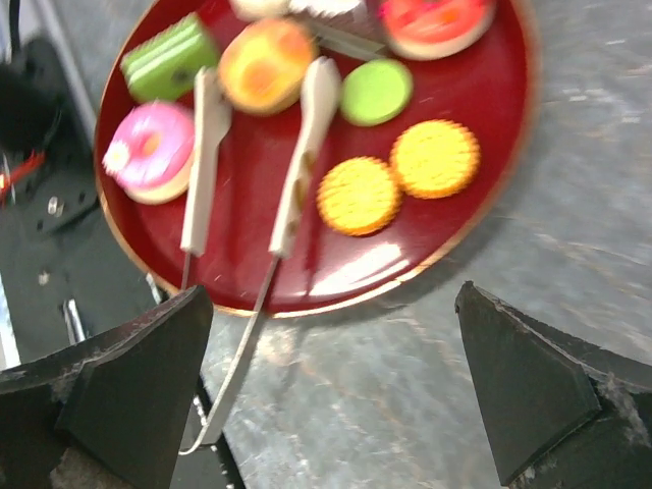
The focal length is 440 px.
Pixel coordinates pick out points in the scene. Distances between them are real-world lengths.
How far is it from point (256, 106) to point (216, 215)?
0.078 metres

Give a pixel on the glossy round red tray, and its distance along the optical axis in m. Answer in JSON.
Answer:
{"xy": [490, 92], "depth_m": 0.269}

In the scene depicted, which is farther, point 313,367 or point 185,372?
point 313,367

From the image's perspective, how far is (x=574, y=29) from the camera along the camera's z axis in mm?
271

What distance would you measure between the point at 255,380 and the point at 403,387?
0.090 metres

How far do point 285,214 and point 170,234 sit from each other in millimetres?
110

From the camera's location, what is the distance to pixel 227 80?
11.46 inches

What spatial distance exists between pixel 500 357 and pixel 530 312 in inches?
5.57

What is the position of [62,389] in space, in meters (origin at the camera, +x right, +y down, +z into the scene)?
(-0.042, 0.023, 0.072)

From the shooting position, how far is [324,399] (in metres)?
0.254

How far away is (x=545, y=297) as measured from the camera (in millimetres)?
235

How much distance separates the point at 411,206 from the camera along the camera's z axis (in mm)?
266

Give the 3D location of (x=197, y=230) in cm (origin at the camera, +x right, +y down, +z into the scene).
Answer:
(-7.8, -0.8, 26.8)

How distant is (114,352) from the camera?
0.295 ft

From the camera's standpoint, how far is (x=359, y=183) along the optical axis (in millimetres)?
267

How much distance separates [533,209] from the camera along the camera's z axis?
0.249 meters

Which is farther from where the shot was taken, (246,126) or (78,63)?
(78,63)

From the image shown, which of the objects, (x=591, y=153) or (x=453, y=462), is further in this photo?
(x=591, y=153)
